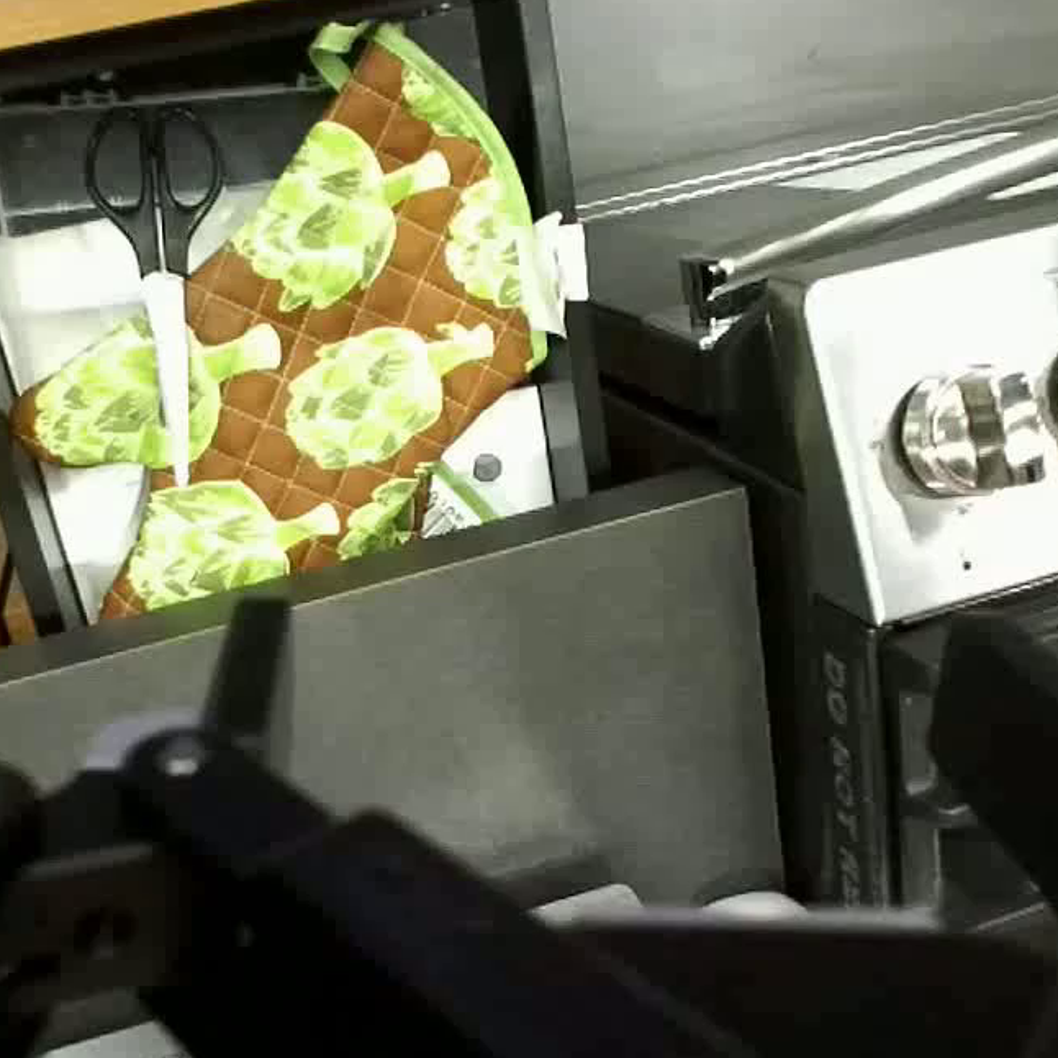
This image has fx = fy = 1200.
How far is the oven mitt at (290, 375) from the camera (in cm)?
52.4
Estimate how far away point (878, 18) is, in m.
1.347
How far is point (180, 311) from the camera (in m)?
0.502
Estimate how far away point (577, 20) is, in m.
1.305
